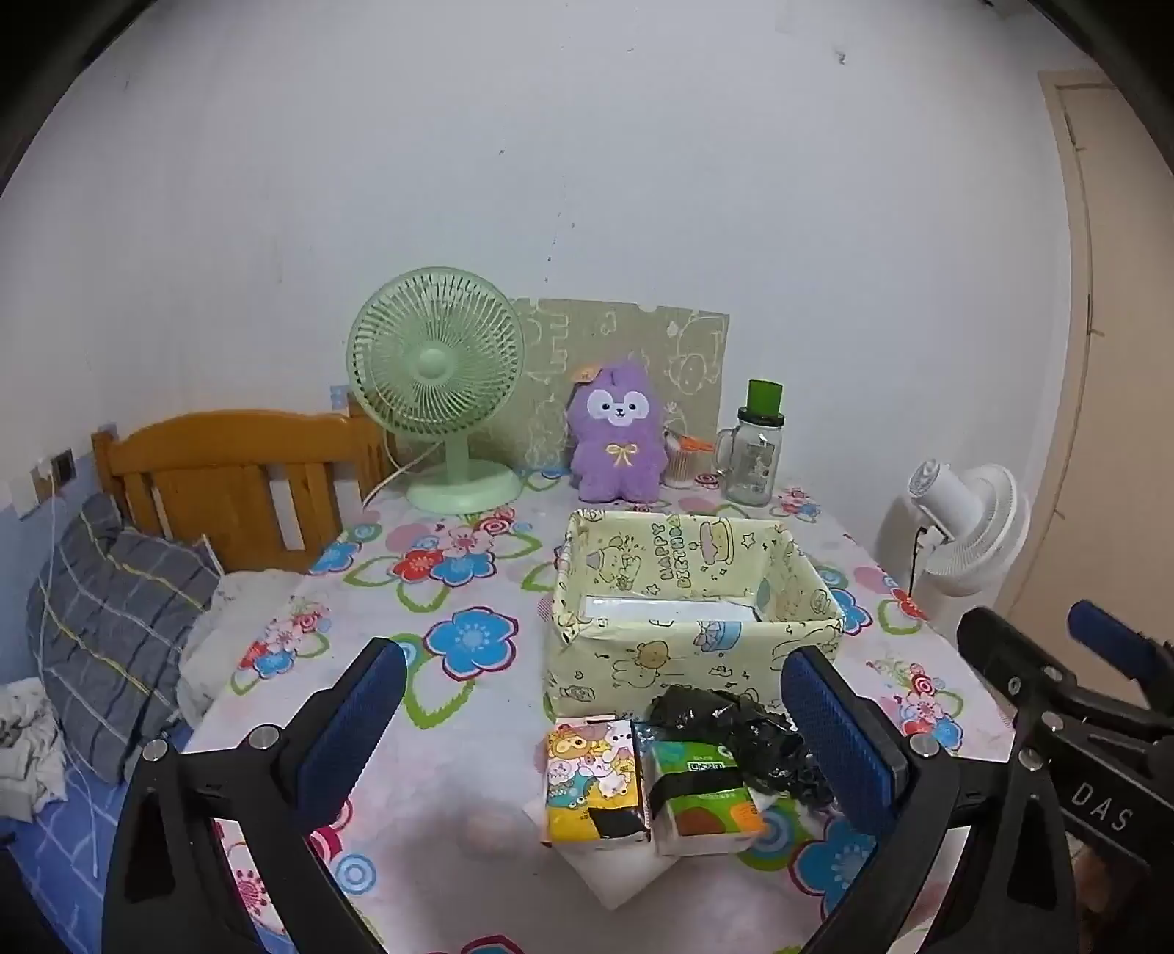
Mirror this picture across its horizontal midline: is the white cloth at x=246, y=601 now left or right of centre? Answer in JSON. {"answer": "left"}
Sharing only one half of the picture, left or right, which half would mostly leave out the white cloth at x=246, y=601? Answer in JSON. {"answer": "right"}
